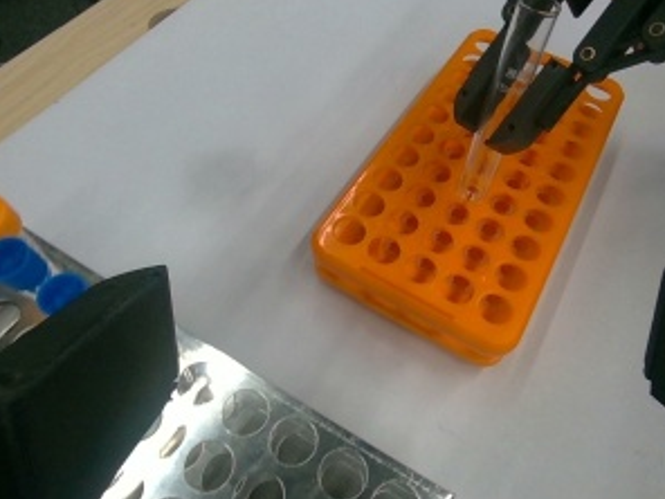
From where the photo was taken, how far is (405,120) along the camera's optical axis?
1.053 feet

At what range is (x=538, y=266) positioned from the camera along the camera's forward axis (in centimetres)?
26.5

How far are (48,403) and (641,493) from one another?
11.65 inches

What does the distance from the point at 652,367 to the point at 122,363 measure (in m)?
0.088

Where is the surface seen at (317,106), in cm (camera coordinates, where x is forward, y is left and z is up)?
(39.6, 1.1, 11.5)

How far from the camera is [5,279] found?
17.5 centimetres

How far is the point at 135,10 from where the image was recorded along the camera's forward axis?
1.623ft

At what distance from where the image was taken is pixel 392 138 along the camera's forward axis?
313 mm

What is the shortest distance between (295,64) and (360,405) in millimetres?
292

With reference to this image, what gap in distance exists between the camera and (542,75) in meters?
0.178

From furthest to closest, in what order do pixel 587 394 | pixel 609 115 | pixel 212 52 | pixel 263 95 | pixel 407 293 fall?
1. pixel 212 52
2. pixel 263 95
3. pixel 609 115
4. pixel 587 394
5. pixel 407 293

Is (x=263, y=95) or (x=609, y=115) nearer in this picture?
(x=609, y=115)

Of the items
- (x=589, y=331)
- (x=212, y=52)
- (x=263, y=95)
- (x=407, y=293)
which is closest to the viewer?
(x=407, y=293)

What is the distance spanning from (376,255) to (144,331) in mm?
203

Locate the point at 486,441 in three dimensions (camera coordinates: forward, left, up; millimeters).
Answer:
(263, -85, -106)

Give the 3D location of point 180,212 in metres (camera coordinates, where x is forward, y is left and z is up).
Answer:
(0.343, 0.103, 0.026)

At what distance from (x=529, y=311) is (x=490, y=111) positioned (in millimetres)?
114

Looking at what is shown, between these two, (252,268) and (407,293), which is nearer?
(407,293)

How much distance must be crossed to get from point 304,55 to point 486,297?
281 mm

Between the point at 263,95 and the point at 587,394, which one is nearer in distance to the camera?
the point at 587,394

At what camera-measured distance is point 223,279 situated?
12.42 inches

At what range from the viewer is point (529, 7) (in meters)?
0.159

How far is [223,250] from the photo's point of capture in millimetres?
327
